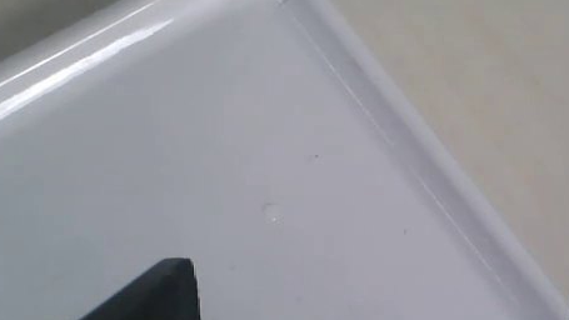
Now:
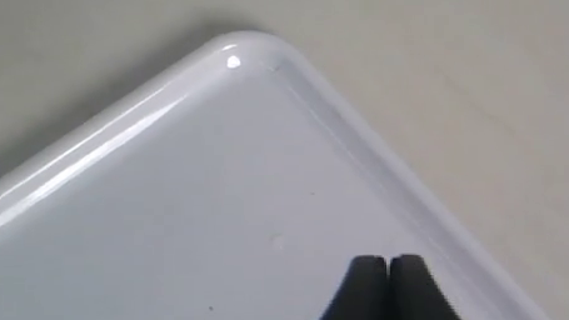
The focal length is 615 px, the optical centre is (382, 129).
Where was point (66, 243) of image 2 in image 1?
[7, 188]
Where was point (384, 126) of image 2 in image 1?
[408, 83]
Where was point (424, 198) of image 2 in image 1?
[449, 173]
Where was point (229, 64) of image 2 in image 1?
out of view
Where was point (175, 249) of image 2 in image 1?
[143, 208]
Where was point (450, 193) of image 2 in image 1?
[479, 170]
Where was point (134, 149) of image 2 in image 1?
[101, 80]
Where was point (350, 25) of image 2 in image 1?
out of view
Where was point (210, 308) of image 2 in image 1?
hidden
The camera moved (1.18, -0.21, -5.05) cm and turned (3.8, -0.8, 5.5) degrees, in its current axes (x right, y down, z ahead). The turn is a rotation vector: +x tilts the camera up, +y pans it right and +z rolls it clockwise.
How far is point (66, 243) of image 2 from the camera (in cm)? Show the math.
In image 1: (7, 188)
Lens distortion: small
Corrected for the turn = (7, 188) rotated by (-3.8, 0.8, -5.5) degrees = (24, 264)
Shift in x = 24 - 66 = -42 px
Pixels from centre = 24 - 382 = -358 px
Depth = (focal length * move right - pixels from centre * move ahead) / shift = (615 * 1.18 - (-358) * (-5.05)) / (-42) = (725.7 - 1807.9) / (-42) = -1082.2 / (-42) = 25.8 cm
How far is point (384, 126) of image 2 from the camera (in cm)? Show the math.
In image 1: (408, 83)
Lens distortion: small
Corrected for the turn = (408, 83) rotated by (-3.8, 0.8, -5.5) degrees = (414, 121)
Shift in x = 414 - 384 = 30 px
Pixels from centre = 414 - 382 = 32 px
Depth = (focal length * move right - pixels from centre * move ahead) / shift = (615 * 1.18 - 32 * (-5.05)) / 30 = (725.7 - (-161.6)) / 30 = 887.3 / 30 = 29.6 cm
